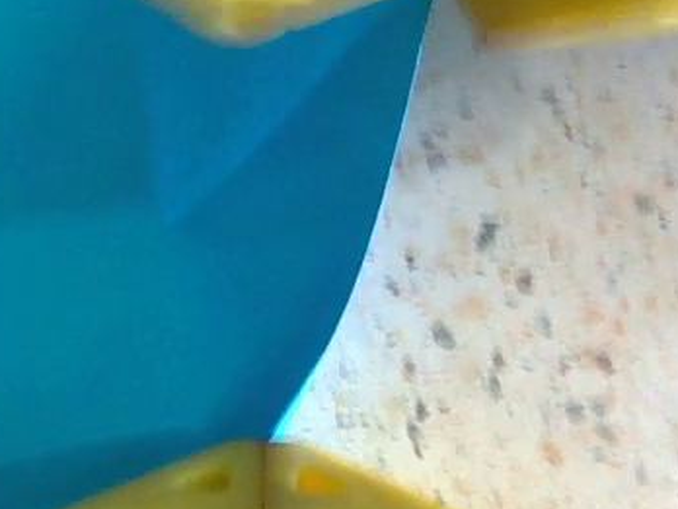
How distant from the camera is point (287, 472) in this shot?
82 millimetres

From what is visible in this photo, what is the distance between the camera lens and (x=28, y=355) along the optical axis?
0.11m

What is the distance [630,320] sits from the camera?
0.12 m

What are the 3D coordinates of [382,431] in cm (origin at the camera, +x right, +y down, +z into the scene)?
(0.6, 2.5, 11.1)

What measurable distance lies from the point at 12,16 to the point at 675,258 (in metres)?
0.12

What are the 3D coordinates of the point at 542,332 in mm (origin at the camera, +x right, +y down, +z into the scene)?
(30, 11, 117)

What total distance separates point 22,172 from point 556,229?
8.6cm

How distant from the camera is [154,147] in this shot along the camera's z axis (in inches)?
4.71

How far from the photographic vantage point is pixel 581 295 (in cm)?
11.9

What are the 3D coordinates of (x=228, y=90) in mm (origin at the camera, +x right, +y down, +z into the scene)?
(-18, -27, 123)

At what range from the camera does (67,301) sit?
0.11 m

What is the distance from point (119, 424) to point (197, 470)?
0.03 metres

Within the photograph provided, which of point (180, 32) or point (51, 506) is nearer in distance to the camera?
point (51, 506)

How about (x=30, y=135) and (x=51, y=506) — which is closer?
(x=51, y=506)

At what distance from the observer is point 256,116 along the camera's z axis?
0.402 feet

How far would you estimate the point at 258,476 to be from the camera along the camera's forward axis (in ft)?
0.26

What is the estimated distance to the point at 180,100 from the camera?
12.3cm

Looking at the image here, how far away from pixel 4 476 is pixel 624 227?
0.10 meters

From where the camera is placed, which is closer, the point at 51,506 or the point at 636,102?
the point at 51,506

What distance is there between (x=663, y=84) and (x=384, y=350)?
0.07m

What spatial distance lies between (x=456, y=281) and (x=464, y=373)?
0.01 meters
